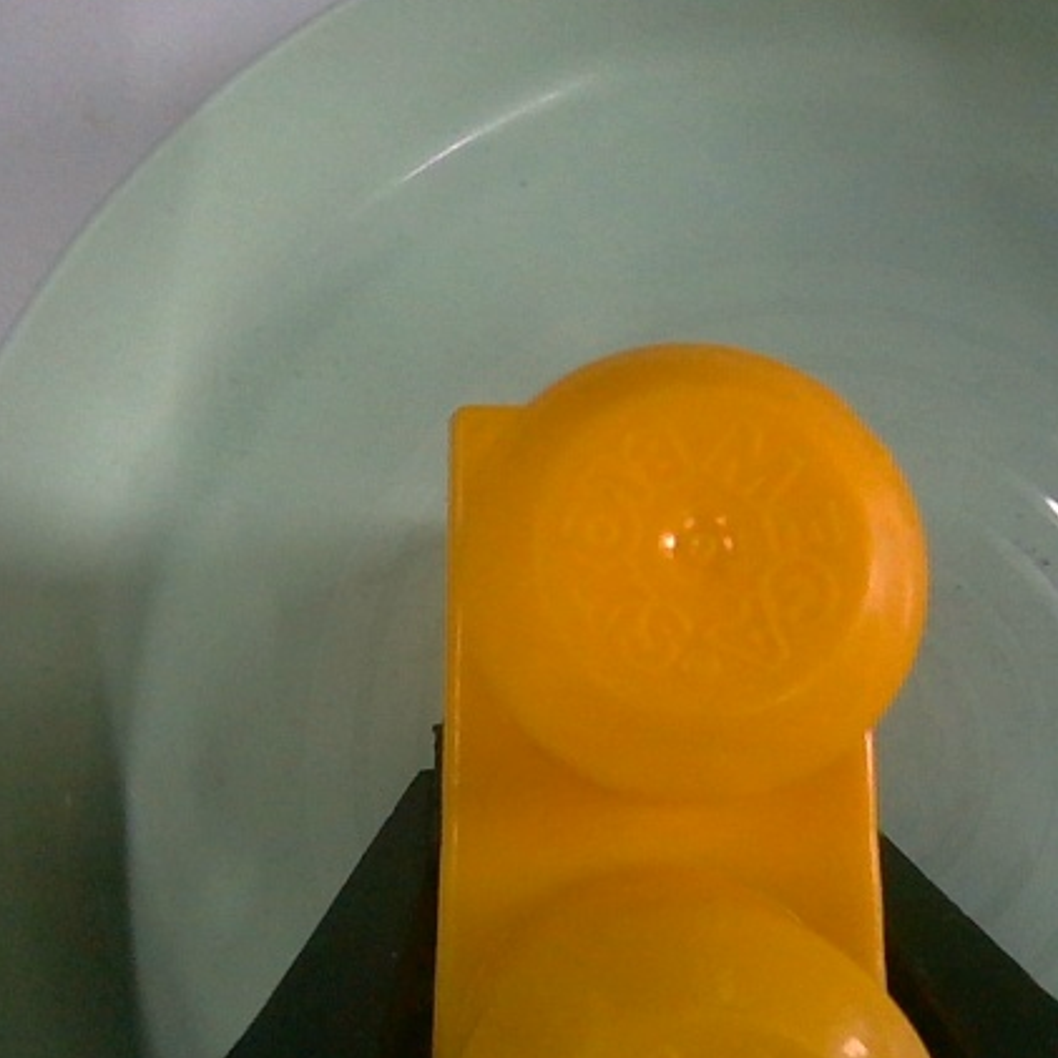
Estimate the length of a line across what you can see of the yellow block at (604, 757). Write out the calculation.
Physical size ≈ 3.1 cm
Edge pixels: (446, 757), (873, 757)
Size in the image = 873 - 446 = 427 px
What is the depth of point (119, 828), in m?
0.11
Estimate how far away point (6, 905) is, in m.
0.10
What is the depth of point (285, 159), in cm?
10.6
